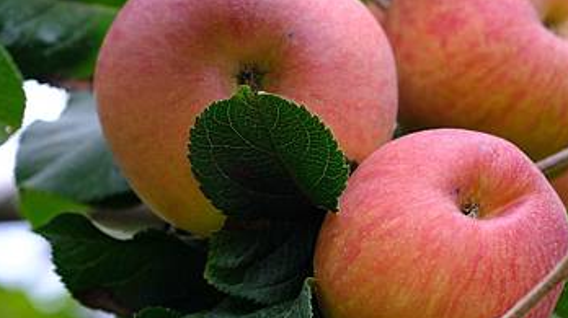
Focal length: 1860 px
[INFO] range to the apple at [232, 51]: 55.9 cm
